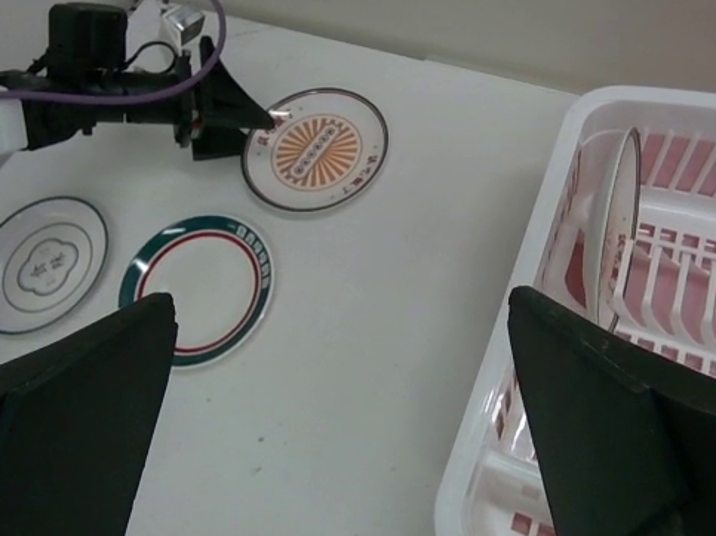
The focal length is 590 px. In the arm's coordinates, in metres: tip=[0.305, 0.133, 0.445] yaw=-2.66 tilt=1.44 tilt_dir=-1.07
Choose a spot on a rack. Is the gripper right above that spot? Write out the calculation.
Rack: at (715, 107)
Where the gripper would land: (442, 509)
Offset right in the image ≈ 0.252 m
Offset up in the image ≈ 0.267 m
Image right, in the arm's axes = (cos(yaw), sin(yaw)) = (cos(-2.66), sin(-2.66)) = (-0.886, -0.463)
Image up, in the arm's axes = (-sin(yaw), cos(yaw)) = (0.463, -0.886)
Move = offset right · image right + offset up · image up = 0.252 · (-0.886, -0.463) + 0.267 · (0.463, -0.886) = (-0.100, -0.353) m
New position = tip + move = (0.305, 0.133) + (-0.100, -0.353) = (0.205, -0.220) m
Length of the move = √((-0.100)² + (-0.353)²) = 0.367 m
Lined up (within 0.02 m)? 0.367 ≥ 0.02, so no
